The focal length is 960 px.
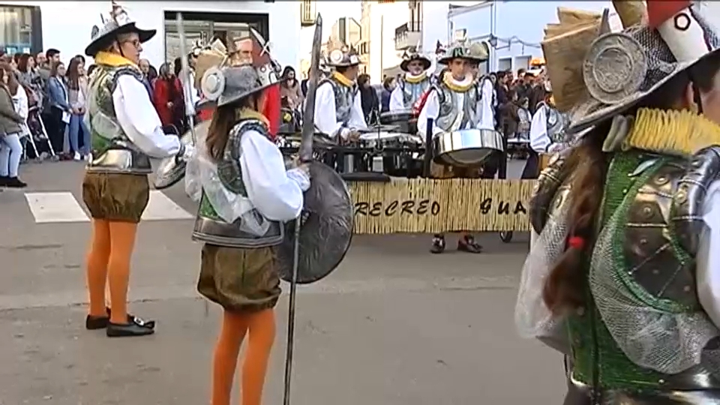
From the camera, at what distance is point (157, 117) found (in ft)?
17.9

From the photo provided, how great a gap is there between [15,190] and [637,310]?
40.4 feet

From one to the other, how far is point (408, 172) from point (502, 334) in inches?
148

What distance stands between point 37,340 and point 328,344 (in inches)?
68.7

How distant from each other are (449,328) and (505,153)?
119 inches

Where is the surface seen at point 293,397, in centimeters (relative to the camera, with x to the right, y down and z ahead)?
(-33, 97, 476)

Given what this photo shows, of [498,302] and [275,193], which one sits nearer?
[275,193]

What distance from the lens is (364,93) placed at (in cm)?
1625

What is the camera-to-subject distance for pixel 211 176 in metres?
3.74

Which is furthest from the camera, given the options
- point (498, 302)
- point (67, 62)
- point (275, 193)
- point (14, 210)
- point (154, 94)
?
point (67, 62)

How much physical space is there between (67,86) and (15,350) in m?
12.9

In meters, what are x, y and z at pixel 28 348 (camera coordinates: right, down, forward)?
(-1.93, 0.85, 5.57)

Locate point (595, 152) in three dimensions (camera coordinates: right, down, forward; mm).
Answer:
(533, -113, 2162)

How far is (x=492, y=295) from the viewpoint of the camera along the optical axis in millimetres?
6977

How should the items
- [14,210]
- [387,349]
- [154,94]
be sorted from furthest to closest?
[154,94] > [14,210] > [387,349]

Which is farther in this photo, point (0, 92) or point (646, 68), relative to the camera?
point (0, 92)

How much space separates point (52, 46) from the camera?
21500 millimetres

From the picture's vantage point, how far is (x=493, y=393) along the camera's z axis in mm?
4832

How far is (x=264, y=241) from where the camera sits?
3.77 m

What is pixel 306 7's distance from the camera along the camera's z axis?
2736 cm

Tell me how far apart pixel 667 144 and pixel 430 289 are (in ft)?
17.1

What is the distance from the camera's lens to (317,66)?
3629 millimetres

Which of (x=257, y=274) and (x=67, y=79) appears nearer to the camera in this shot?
(x=257, y=274)
